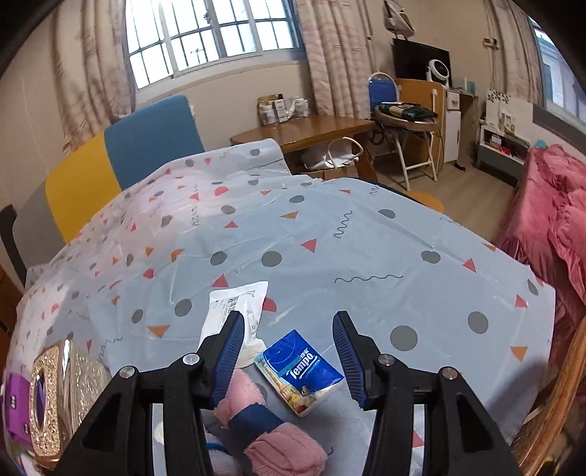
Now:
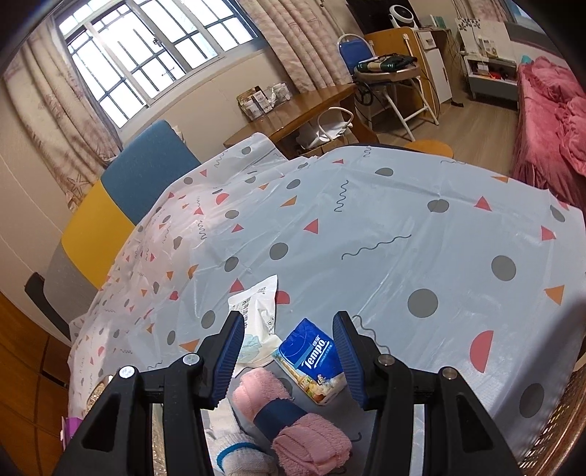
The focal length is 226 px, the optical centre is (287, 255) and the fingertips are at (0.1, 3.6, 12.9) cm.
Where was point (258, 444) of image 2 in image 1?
[226, 447]
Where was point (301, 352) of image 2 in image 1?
[287, 362]
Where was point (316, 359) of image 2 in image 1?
[303, 371]
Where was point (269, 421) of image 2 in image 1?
[246, 425]
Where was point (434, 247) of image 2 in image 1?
[421, 292]
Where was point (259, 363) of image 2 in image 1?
[238, 364]
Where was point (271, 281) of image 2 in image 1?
[262, 286]
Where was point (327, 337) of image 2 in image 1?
[316, 352]
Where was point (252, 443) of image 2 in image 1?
[220, 445]
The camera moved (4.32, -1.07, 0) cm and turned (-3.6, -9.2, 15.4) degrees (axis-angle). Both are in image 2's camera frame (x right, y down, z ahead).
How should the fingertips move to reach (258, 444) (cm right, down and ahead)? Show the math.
Match in image 1: (226, 447)
Lens distortion: too large to triangulate
Depth by eye ≈ 17.1 cm
Right of the camera ≈ -3.0 cm
Down from the camera ≈ 19.6 cm
Offset = (right, down, depth) − fingertips = (-3.0, 19.6, 17.1) − (0.1, 3.6, 12.9) = (-3.1, 16.0, 4.2) cm
Between the fingers? no
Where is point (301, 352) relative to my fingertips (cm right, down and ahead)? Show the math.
Match in image 1: (287, 362)
Lens distortion: small
With the camera's turn undone = (287, 362) rotated by (3.6, 9.2, -15.4) degrees = (349, 339)
Disparity in x = 349 − 301 = 48 px
Pixels from centre = 349 − 287 = 62 px
Depth = (focal length × move right − pixels from centre × move ahead) / disparity = (226 × 4.32 − 62 × 0) / 48 = (976.32 − 0) / 48 = 976.32 / 48 = 20.3 cm
Right of the camera ≈ 1.4 cm
Down from the camera ≈ 9.3 cm
Offset = (right, down, depth) − fingertips = (1.4, 9.3, 20.3) − (0.1, 3.6, 12.9) = (1.3, 5.7, 7.4) cm
Between the fingers? no
